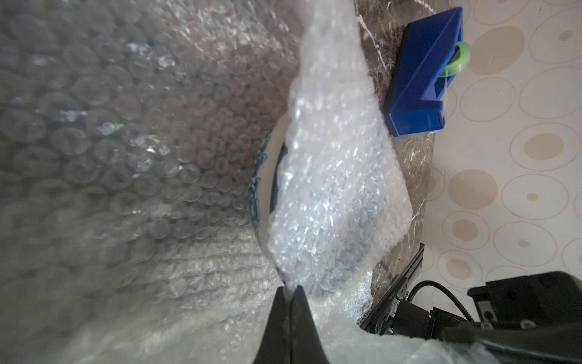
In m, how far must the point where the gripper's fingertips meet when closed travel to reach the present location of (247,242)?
0.056

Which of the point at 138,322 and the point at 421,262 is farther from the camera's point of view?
the point at 421,262

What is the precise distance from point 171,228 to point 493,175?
2.452 ft

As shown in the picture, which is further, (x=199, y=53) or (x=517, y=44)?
(x=517, y=44)

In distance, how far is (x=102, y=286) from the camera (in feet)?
0.291

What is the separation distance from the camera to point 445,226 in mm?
618

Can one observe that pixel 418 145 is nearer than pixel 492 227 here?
Yes

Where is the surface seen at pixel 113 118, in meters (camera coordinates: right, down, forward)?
(-0.072, -0.024, 0.084)

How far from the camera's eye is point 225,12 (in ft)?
0.368

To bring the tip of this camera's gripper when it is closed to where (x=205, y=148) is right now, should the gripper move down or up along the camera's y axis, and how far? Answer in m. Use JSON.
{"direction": "up", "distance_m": 0.067}

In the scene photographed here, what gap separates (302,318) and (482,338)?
0.097m

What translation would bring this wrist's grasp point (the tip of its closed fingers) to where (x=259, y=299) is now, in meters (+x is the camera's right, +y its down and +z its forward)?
(-0.023, 0.036, 0.064)

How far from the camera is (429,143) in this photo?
532mm

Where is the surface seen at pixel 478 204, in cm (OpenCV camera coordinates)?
(52.8, 5.9, 56.4)

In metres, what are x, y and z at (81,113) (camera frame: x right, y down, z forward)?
(-0.078, -0.024, 0.077)

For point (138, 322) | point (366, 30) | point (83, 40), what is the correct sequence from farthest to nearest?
1. point (366, 30)
2. point (138, 322)
3. point (83, 40)

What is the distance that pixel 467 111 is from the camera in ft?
1.863

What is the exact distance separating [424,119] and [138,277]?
0.326 m

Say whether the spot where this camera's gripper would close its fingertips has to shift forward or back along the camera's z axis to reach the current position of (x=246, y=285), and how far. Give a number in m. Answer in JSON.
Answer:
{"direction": "forward", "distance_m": 0.052}

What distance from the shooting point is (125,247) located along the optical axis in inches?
3.64

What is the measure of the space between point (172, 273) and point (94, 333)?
0.113 feet

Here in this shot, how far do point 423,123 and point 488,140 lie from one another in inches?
17.40

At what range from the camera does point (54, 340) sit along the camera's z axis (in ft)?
0.264

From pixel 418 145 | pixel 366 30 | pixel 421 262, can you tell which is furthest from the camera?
pixel 421 262

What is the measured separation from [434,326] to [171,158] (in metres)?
0.484

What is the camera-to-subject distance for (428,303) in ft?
2.190

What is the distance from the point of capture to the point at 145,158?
93 mm
